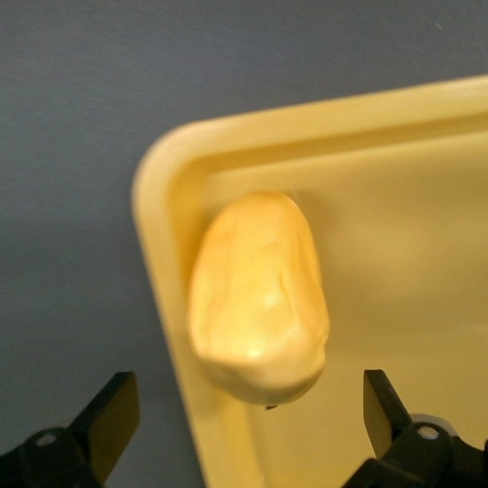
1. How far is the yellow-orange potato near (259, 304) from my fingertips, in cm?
3.9
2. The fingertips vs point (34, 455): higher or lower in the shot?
higher
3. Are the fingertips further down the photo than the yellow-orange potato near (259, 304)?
yes
